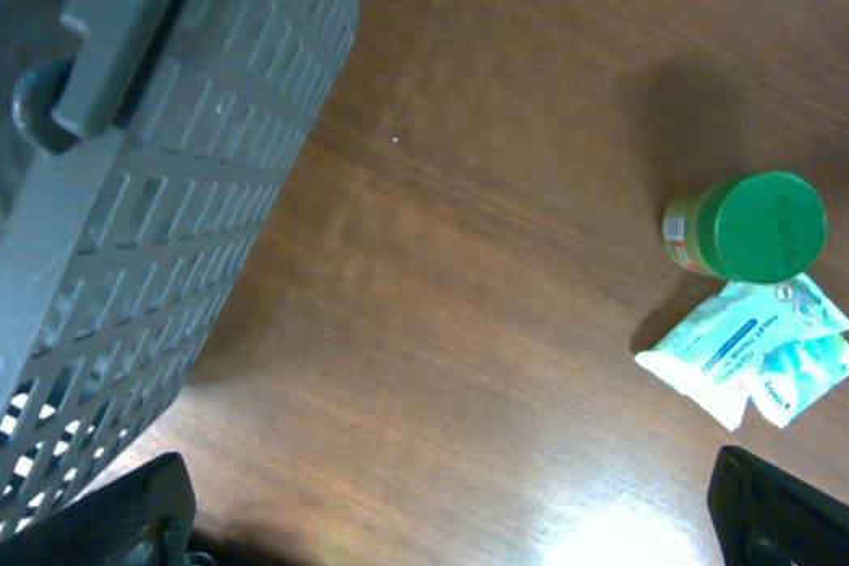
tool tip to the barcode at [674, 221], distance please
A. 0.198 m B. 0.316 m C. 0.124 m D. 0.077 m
B

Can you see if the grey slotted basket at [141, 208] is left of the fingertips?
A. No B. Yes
B

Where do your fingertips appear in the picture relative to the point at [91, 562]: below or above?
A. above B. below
A

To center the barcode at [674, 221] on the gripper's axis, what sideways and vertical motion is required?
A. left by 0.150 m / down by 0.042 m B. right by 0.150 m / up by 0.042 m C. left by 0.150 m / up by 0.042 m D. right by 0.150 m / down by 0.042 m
D

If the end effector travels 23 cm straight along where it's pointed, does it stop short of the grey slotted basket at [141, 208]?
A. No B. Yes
A

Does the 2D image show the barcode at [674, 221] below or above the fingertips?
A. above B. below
A

